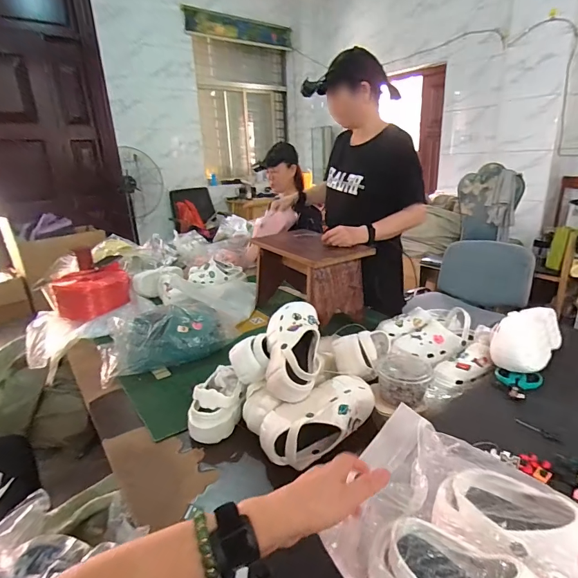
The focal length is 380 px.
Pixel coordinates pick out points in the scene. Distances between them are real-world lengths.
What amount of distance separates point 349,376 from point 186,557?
0.54m

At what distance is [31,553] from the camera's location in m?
0.59

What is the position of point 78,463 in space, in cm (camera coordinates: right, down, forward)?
(-86.9, 72.1, 156.4)

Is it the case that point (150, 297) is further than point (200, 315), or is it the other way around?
point (150, 297)

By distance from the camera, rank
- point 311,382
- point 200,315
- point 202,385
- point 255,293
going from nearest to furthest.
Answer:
point 311,382, point 202,385, point 200,315, point 255,293

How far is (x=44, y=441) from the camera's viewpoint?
1.61 meters

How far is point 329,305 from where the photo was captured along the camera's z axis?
3.932 feet

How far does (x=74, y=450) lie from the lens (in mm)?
1586

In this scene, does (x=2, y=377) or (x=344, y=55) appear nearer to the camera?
(x=344, y=55)

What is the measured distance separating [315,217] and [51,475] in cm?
153.2

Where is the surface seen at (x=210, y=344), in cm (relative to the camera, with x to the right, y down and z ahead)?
(-22.8, 15.9, 109.4)

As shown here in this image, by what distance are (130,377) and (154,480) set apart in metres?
0.34

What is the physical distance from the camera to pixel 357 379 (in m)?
0.80

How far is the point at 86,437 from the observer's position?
1635mm

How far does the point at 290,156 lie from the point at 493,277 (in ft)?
4.05

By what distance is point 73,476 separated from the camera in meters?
1.53

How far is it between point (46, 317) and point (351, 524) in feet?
4.35

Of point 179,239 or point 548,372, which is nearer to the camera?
point 548,372

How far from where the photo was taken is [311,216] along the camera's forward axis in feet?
5.67

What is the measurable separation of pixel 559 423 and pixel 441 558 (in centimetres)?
44.1

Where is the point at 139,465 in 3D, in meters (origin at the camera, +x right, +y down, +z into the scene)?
(-0.291, 0.344, 0.741)

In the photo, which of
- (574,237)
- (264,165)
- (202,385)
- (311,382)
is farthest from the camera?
(574,237)

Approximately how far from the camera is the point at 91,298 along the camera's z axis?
53.41 inches
